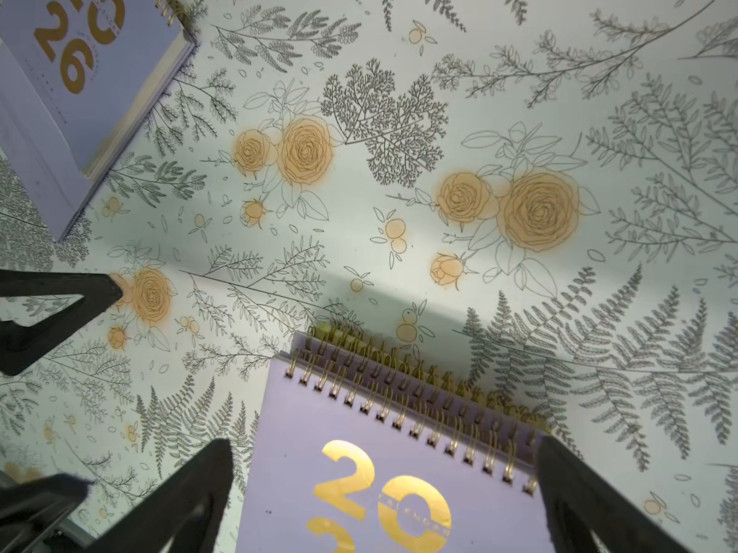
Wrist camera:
### is the spot at pixel (95, 92) nearer to camera compared to the spot at pixel (274, 318)
Write 1 for yes and 0 for no.
0

### Judge whether the spot at pixel (318, 329) lies more than 10 centimetres away from the camera. Write 1 for yes and 0 for no.
1

### Quick check: how far is the spot at pixel (274, 318) from the spot at pixel (59, 430)? Use centimeters.
27.6 centimetres

### What depth would a depth sensor at the camera report for the spot at pixel (296, 74)? Use centimeters.
20.5 centimetres

### Tell me the distance between the spot at pixel (296, 74) and the spot at pixel (95, 92). Use centimeters.
18.4 centimetres

